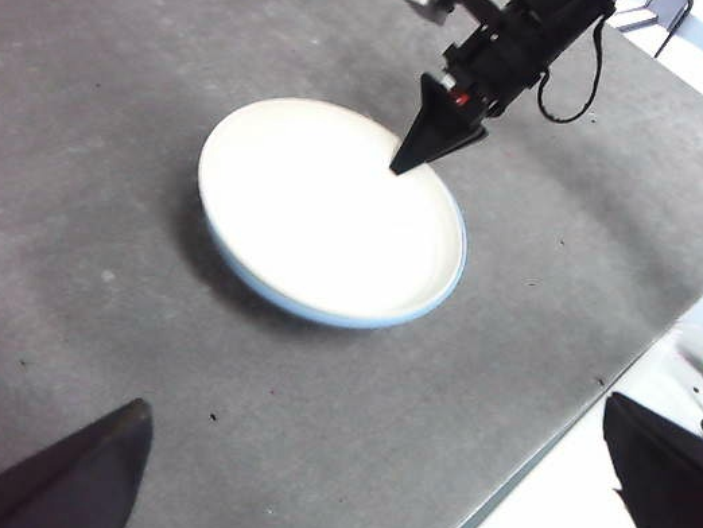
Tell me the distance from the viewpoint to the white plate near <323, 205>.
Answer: That's 19.8 in.
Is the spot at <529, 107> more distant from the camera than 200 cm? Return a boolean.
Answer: False
